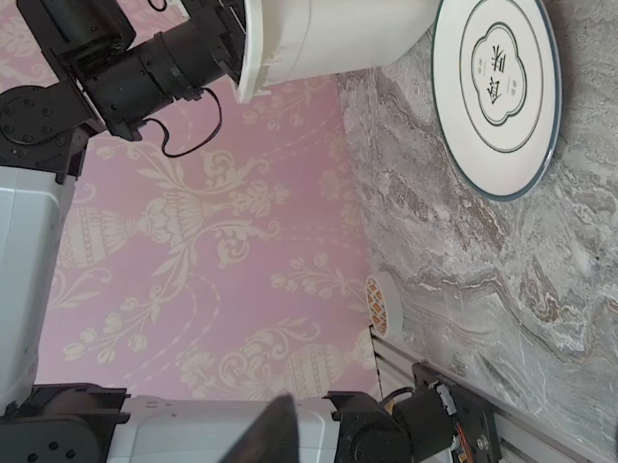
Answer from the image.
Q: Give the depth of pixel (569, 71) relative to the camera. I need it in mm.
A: That's 279 millimeters.
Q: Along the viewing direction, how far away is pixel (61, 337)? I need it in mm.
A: Approximately 826 millimeters.
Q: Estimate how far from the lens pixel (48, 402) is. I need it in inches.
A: Roughly 20.4 inches from the viewpoint.
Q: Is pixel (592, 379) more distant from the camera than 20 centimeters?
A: Yes.
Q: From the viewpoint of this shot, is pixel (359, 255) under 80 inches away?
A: Yes.
